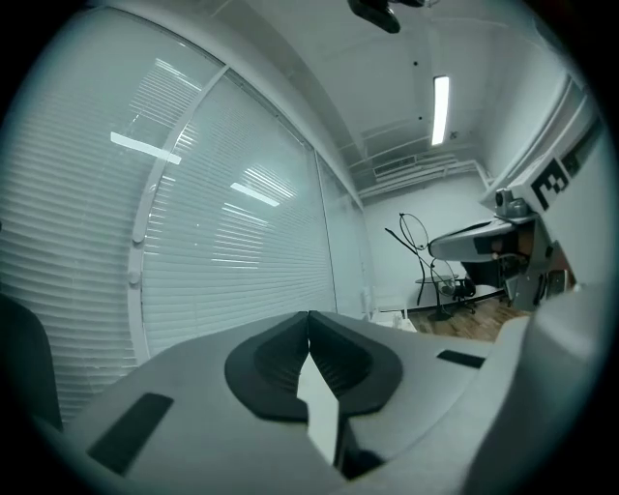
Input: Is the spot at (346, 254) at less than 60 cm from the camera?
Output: No
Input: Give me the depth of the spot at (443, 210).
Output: 235.5 cm
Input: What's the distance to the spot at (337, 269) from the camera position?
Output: 123.8 cm
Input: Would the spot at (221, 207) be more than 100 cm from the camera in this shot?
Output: No
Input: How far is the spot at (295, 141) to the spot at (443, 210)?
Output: 315.3 cm
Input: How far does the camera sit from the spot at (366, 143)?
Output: 238.5 cm
